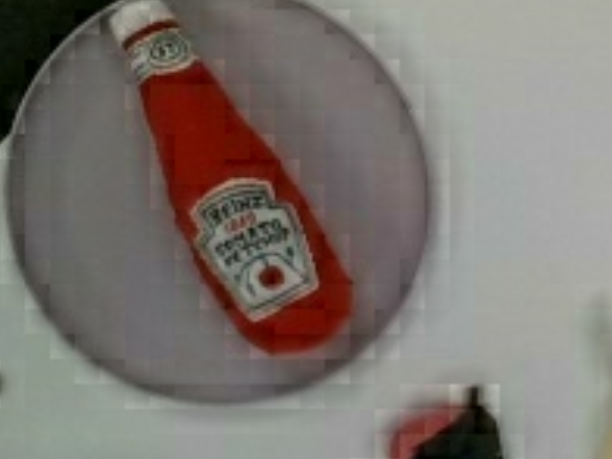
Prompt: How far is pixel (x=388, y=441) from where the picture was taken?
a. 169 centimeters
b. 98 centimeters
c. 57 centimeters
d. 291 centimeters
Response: c

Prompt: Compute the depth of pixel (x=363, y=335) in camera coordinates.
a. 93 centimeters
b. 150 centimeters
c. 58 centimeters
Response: c

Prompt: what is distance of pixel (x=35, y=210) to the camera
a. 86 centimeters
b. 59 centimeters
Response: b

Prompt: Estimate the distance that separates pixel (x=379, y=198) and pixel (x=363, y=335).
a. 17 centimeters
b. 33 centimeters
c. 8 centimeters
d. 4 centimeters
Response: c

